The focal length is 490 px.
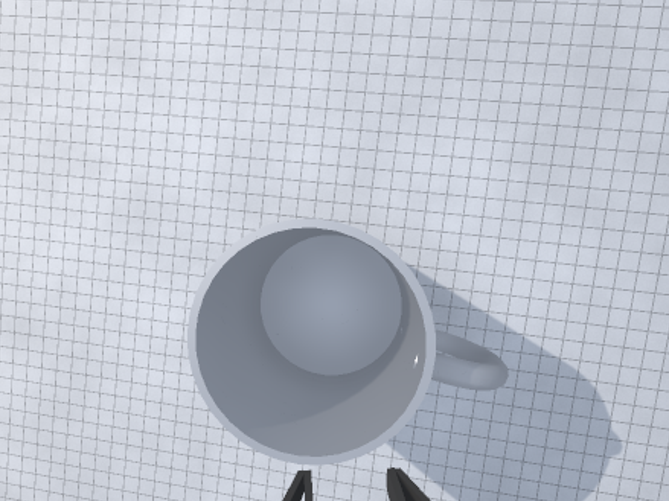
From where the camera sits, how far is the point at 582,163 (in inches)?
10.33

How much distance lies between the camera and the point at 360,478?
0.886 feet

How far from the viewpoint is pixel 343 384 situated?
9.65 inches

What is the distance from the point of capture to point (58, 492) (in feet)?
0.922

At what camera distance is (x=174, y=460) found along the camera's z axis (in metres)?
0.276

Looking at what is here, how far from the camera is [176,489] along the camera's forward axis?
0.276 metres

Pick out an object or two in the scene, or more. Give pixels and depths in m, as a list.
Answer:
- mug [320,343]: 0.267 m

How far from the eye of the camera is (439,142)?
0.874ft

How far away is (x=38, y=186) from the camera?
280 millimetres

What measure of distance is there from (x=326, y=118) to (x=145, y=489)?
24.4 centimetres

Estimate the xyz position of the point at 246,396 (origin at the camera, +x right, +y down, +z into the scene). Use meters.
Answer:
(-0.036, 0.059, 0.188)

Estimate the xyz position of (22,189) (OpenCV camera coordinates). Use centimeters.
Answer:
(-18.9, -3.7, 28.1)

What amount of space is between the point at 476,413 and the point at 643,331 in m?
0.094
